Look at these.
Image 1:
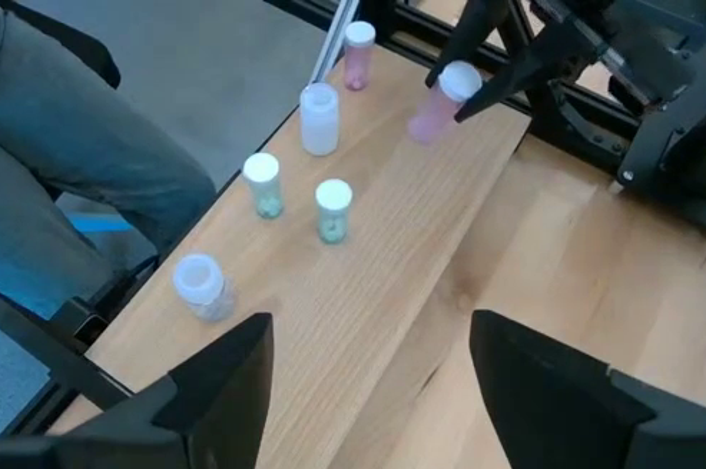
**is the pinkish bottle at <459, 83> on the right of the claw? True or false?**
True.

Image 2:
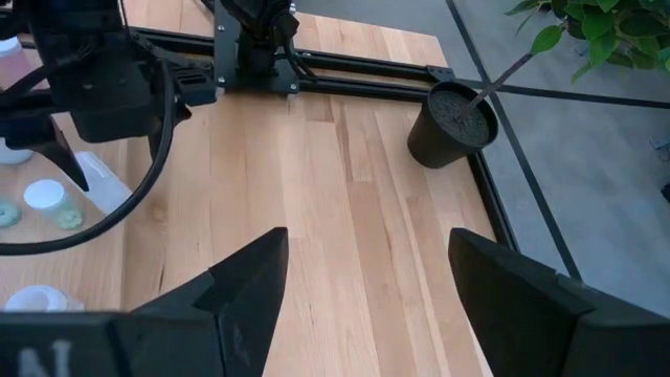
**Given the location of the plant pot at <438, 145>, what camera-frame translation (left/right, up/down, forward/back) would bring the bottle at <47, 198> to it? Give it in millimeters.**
right: 394 / up: 74 / forward: 234

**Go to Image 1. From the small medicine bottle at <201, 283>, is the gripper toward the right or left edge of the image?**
right

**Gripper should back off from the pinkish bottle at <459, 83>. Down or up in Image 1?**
down

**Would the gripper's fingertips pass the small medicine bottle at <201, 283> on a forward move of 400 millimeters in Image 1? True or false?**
True.

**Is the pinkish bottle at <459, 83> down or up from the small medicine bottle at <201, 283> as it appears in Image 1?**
up

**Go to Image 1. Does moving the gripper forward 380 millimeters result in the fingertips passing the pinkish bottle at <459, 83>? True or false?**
True.

